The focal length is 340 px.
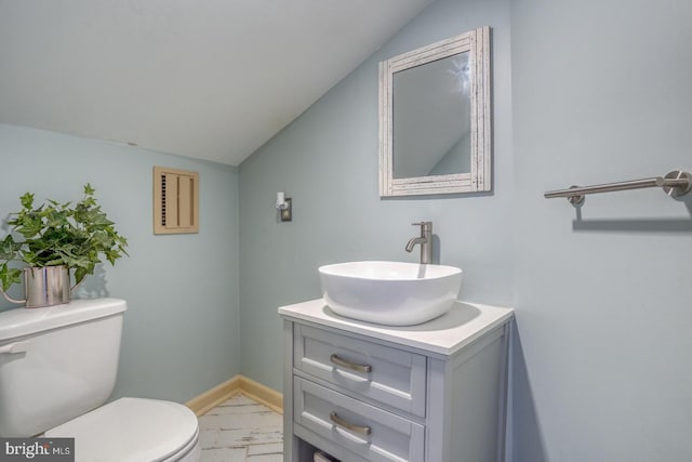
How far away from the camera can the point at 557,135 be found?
1.04 metres

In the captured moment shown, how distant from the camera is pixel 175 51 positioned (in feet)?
4.11

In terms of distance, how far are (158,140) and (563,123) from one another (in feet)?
5.58

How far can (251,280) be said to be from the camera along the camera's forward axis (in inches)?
82.0

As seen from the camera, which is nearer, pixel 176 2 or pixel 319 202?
pixel 176 2

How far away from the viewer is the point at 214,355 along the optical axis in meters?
2.02

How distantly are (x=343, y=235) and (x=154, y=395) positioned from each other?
1.27 metres

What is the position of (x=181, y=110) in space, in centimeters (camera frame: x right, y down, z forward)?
(-75, -55, 153)

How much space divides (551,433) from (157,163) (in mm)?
1993

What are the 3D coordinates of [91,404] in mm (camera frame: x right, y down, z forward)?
(-942, 640, 1242)

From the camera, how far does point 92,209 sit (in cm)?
134

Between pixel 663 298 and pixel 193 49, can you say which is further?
pixel 193 49

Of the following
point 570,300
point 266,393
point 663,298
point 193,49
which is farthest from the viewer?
point 266,393

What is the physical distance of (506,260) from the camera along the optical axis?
1195 millimetres

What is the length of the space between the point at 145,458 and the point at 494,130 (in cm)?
150

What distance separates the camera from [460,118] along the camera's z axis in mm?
1276

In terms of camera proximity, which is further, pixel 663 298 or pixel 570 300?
pixel 570 300

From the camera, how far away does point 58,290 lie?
1256 millimetres

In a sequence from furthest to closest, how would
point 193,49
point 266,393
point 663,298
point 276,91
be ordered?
point 266,393 > point 276,91 > point 193,49 > point 663,298

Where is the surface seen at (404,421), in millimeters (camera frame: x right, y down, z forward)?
(155, 500, 883)

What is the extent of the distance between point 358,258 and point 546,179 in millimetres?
836

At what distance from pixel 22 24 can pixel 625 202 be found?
1.79m

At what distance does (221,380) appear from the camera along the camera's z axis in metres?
2.05
